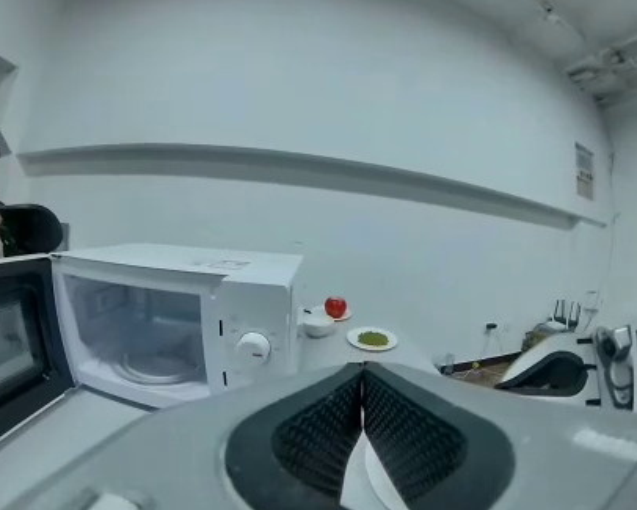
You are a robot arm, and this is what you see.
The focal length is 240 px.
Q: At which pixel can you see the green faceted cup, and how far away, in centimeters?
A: I can't see the green faceted cup here.
Q: How much is the distance from the microwave at pixel (204, 313) to point (568, 347)? Report lengths in centimeters.
A: I get 43.6cm.
Q: From where this photo was taken, how far away is point (214, 71)? Report lengths in centimeters.
A: Point (214, 71) sits about 116.8cm away.
